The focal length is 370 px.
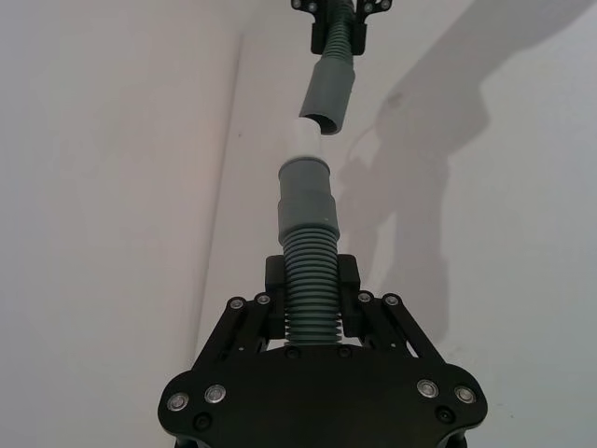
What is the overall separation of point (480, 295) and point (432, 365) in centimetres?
14.6

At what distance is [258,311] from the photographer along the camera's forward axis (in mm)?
138

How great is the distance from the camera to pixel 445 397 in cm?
9.5

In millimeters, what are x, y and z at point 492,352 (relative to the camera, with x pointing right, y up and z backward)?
(111, -72, -207)

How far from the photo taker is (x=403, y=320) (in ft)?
0.435

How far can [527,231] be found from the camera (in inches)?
9.19

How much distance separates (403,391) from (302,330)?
5.1 centimetres

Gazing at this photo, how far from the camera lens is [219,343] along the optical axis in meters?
0.122

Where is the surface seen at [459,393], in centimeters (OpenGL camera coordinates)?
(4.3, -4.5, -9.7)

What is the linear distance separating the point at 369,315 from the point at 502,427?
116mm

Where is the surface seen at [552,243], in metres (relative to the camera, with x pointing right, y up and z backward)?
(0.155, -0.011, -0.221)

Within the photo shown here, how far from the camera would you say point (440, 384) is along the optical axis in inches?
3.86

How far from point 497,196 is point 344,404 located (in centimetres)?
22.0

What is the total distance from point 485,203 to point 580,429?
0.469ft

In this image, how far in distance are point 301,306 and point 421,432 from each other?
0.067 metres

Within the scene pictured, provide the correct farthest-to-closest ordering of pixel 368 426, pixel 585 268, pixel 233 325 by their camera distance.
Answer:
pixel 585 268, pixel 233 325, pixel 368 426

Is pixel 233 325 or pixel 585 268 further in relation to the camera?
pixel 585 268

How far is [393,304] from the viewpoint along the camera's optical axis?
140 millimetres

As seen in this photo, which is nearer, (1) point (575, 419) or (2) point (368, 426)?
(2) point (368, 426)

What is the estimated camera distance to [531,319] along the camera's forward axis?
0.674 ft

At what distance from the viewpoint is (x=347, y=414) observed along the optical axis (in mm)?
90

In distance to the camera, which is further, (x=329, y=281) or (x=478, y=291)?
(x=478, y=291)

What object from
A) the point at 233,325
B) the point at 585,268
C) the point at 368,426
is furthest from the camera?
the point at 585,268
